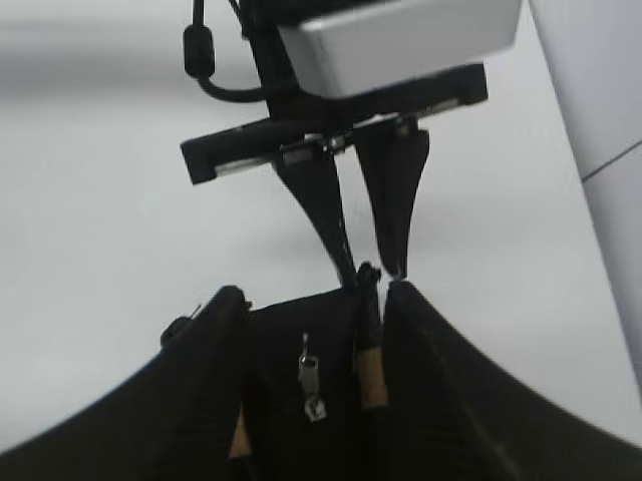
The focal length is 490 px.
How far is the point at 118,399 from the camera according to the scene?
0.07 meters

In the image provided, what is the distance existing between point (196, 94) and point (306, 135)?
0.30m

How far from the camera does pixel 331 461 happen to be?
0.675ft

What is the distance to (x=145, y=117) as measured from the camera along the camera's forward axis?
0.47 meters

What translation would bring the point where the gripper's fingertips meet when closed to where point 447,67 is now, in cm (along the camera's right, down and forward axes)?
(3.8, -7.1, 2.6)

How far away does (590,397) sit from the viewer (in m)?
0.41

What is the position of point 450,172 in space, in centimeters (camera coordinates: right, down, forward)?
(12.4, -4.8, 47.8)

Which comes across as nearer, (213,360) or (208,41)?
(213,360)

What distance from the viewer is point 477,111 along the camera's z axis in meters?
0.51

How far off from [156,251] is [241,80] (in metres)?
0.19

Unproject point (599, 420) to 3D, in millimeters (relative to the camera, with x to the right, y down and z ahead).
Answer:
(227, 163, 408)

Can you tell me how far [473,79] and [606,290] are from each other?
0.32m

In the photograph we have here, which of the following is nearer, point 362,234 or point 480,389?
point 480,389

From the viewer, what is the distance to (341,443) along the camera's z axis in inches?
8.25

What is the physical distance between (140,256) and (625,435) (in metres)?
0.43

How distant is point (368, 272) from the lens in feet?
0.78

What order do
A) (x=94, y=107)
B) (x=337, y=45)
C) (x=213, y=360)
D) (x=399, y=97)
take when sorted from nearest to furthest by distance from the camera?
(x=213, y=360) < (x=337, y=45) < (x=399, y=97) < (x=94, y=107)

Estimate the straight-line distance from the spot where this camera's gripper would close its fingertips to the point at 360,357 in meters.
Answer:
0.11

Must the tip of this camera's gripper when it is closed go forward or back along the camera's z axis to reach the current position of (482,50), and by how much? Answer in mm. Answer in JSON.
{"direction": "forward", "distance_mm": 26}

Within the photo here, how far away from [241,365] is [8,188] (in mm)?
410

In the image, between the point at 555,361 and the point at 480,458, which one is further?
the point at 555,361

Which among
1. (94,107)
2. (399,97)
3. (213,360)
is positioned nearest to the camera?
(213,360)

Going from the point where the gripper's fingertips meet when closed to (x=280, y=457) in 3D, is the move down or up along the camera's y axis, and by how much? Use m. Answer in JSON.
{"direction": "down", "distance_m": 0.070}

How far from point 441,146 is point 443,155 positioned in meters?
0.01

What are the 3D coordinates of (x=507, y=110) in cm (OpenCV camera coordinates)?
(18.9, -11.5, 51.0)

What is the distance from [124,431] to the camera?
6.4 centimetres

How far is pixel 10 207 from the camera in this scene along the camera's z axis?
420mm
